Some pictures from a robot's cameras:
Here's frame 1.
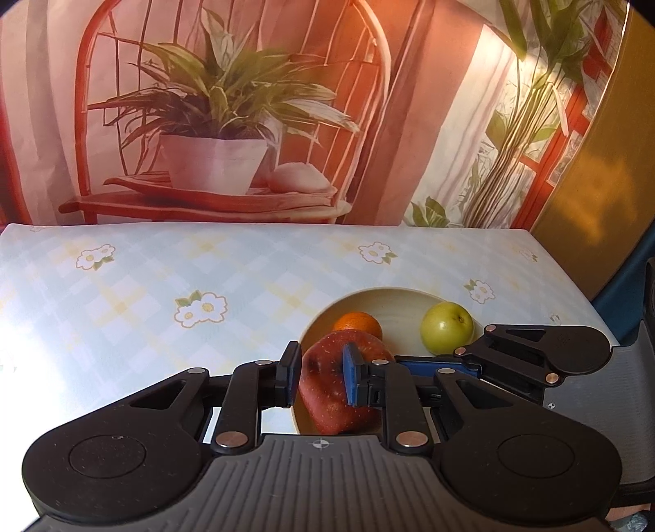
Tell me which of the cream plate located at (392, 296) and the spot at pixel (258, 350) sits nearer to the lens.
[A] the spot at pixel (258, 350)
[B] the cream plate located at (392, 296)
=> [A]
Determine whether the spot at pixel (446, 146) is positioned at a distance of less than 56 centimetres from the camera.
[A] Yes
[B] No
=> [A]
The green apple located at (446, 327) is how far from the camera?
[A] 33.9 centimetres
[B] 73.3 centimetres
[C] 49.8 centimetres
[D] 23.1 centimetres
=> [D]
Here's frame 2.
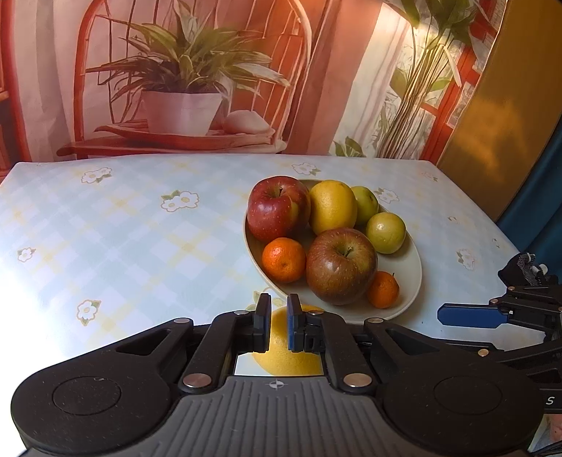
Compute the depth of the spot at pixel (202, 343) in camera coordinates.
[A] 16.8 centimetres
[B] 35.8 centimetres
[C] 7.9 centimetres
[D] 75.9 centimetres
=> [C]
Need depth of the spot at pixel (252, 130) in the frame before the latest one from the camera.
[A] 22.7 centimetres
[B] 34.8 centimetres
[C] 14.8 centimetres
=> [B]
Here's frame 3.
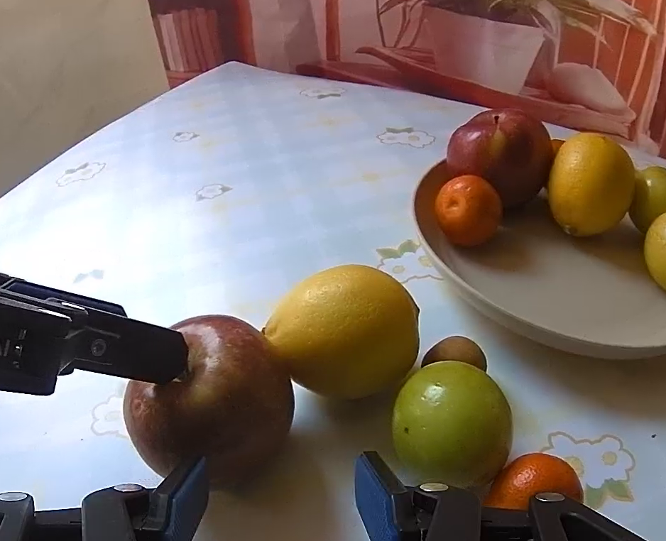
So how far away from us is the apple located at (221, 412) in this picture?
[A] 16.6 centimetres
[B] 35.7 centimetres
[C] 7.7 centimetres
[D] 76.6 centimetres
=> [A]
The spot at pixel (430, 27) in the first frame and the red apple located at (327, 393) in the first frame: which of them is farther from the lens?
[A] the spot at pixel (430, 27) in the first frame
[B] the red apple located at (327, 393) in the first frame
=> [A]
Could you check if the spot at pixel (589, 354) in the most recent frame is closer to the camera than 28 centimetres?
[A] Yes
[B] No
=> [A]
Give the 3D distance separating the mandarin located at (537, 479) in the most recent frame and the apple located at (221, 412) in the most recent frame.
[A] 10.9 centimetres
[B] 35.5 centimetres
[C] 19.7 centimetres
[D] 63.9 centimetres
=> [A]
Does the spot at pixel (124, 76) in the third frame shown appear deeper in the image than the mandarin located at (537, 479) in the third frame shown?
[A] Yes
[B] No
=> [A]
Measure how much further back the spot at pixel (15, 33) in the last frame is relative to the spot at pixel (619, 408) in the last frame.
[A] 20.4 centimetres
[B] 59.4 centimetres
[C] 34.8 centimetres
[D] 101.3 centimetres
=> [B]
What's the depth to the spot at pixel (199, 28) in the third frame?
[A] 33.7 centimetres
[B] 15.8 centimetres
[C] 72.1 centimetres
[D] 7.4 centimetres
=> [C]
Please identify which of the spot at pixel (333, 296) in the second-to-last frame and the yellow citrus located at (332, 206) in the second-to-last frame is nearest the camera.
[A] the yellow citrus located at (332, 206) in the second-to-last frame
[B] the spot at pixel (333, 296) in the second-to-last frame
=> [B]
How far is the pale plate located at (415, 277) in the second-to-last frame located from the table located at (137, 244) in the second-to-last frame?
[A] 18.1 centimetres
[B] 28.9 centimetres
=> [B]
